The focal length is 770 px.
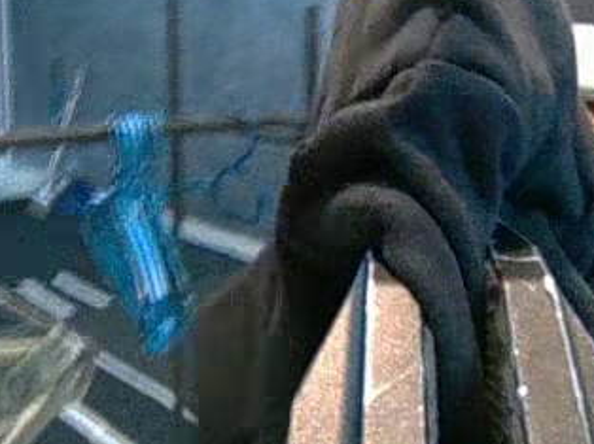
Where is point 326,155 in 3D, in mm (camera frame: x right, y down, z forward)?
(4, -9, 99)

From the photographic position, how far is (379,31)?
116mm

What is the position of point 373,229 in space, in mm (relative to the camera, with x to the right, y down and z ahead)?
(9, 1, 89)

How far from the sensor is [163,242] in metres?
0.693

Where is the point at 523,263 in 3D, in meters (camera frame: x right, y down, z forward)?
(0.026, 0.005, 0.086)

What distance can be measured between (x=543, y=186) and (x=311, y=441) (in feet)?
0.204

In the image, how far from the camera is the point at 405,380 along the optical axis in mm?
72

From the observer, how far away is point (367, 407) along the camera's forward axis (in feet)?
0.231

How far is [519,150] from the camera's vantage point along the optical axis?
99 mm

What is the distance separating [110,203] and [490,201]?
2.153 feet

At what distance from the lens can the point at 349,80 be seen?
0.119 m

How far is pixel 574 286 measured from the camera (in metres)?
0.107

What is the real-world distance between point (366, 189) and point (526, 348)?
2.9cm

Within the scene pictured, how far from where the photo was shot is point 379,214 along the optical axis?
89mm

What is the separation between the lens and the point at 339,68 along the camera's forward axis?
0.123 meters
